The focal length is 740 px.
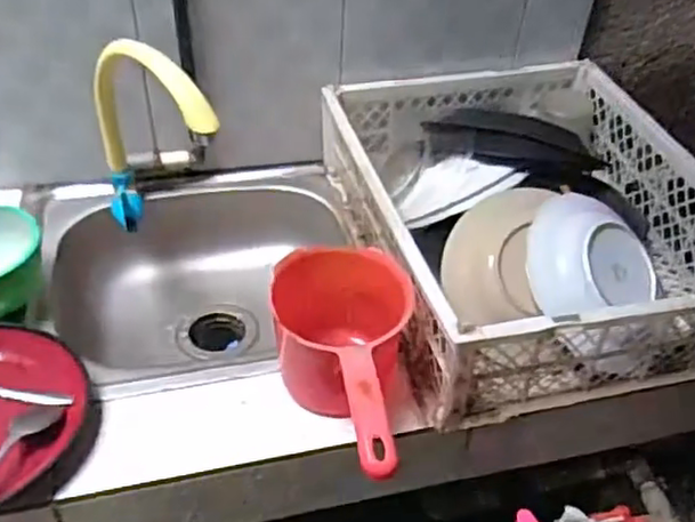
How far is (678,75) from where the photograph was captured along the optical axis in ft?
3.76

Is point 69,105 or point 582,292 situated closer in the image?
point 582,292

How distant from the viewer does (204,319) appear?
101.4 cm

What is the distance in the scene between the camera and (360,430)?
57.5cm

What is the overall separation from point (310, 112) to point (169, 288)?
0.32 metres

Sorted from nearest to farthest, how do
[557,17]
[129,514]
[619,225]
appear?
[129,514], [619,225], [557,17]

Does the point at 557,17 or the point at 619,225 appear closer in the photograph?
the point at 619,225

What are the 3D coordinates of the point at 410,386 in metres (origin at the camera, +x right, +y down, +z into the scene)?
(0.067, 0.132, 0.755)

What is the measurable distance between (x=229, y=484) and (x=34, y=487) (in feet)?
0.56

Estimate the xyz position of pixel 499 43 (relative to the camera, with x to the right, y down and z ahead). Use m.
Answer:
(0.213, -0.297, 1.034)

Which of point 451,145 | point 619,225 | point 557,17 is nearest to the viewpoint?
point 619,225

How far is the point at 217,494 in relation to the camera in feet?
2.32

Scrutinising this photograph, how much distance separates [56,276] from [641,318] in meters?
0.68

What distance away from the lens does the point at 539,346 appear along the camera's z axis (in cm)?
67.9

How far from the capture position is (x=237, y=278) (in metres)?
1.08

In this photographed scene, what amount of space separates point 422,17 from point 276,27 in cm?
19.4

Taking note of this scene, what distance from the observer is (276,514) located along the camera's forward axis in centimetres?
73.8

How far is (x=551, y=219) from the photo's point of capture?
758mm

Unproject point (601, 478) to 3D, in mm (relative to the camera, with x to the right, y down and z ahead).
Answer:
(314, 267, 867)

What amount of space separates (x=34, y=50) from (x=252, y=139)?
10.90 inches

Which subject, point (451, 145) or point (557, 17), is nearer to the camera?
point (451, 145)

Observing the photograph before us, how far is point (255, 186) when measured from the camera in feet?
3.47

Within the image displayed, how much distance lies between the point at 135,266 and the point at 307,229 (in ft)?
0.83
